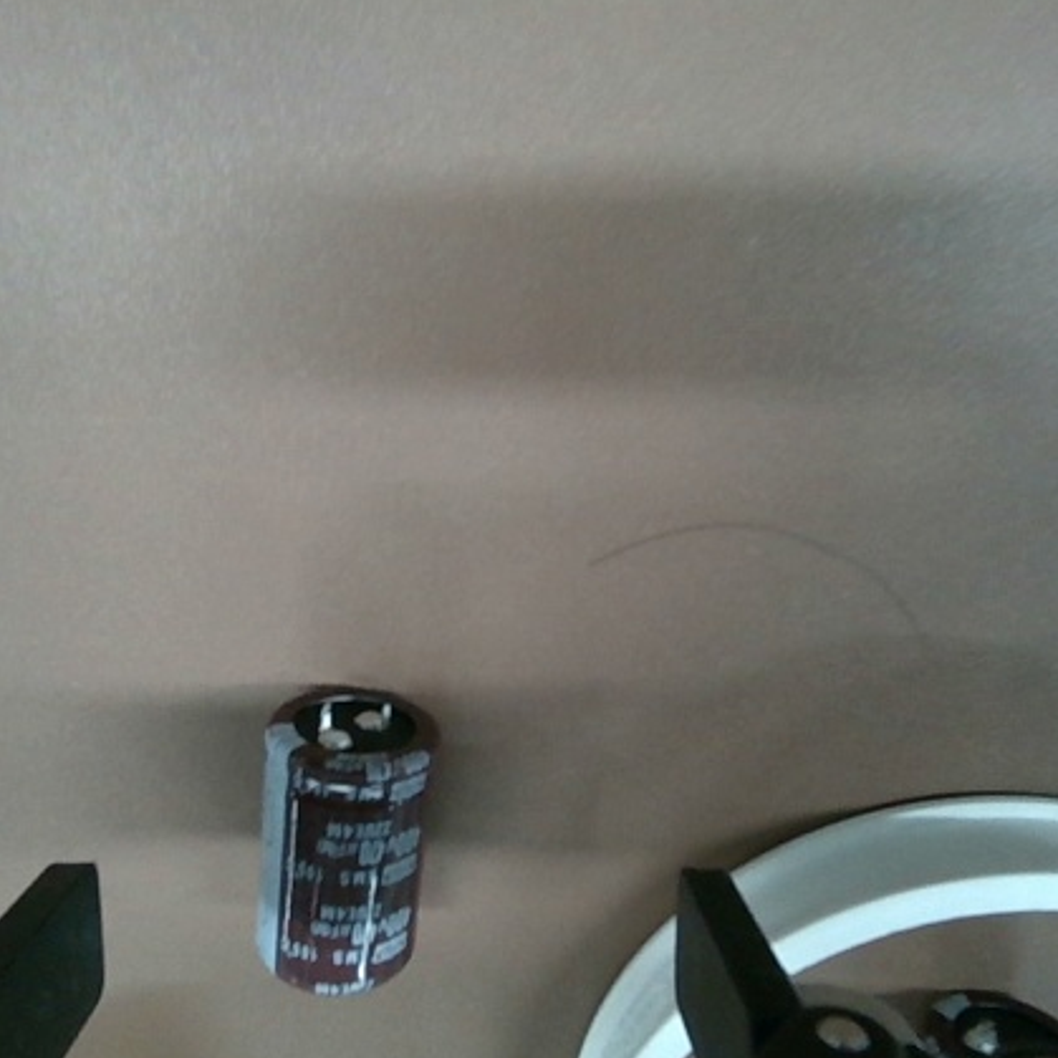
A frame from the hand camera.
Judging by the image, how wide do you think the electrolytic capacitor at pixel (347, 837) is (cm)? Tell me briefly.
To grasp the electrolytic capacitor at pixel (347, 837), the gripper must open about 2.8 cm.
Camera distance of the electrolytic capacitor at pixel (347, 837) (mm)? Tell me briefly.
The camera is separated from the electrolytic capacitor at pixel (347, 837) by 163 mm.
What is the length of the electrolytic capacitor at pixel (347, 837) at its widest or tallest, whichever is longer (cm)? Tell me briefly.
Physically, the electrolytic capacitor at pixel (347, 837) is about 5.4 cm in length.
